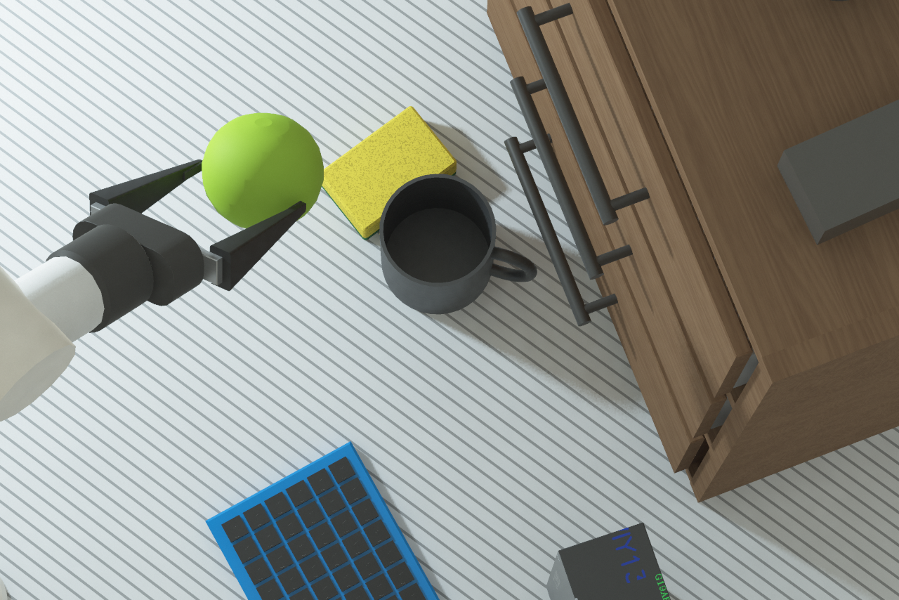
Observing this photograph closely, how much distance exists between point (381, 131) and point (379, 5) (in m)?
0.12

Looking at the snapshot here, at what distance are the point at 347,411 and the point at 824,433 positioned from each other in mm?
384

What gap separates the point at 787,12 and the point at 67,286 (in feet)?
1.61

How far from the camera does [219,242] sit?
5.664 feet

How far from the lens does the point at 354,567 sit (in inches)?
82.98

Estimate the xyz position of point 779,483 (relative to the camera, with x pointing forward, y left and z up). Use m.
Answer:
(2.140, -0.261, -0.145)

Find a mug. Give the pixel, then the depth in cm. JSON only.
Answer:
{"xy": [442, 245], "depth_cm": 217.8}

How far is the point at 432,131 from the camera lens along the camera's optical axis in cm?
217.3

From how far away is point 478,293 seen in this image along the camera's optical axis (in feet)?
7.09

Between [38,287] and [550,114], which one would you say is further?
[550,114]

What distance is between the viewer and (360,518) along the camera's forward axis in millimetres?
2113

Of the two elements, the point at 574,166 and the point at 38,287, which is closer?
the point at 38,287

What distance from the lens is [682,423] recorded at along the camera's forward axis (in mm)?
1999

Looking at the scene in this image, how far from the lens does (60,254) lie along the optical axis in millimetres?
1687

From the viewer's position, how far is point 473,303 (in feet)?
7.12

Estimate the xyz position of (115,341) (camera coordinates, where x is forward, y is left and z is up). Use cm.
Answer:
(216.2, 26.7, -3.3)

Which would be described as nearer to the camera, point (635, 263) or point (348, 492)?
point (635, 263)

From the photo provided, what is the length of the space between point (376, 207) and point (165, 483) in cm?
27.5
